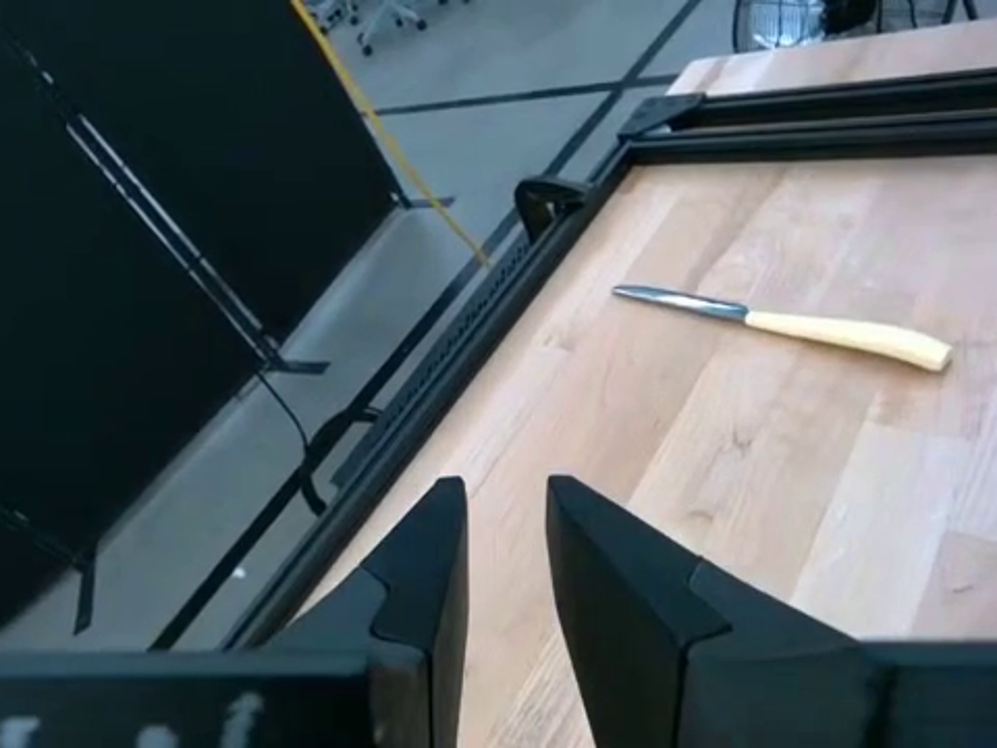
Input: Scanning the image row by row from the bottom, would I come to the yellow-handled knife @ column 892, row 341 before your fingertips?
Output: No.
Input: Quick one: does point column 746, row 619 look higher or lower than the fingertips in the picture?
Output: In the picture, point column 746, row 619 appears lower than the fingertips.
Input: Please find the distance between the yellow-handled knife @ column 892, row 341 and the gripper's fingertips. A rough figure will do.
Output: About 14 inches straight-line.
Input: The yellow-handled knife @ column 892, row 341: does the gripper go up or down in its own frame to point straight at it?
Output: It's down in the gripper's frame.
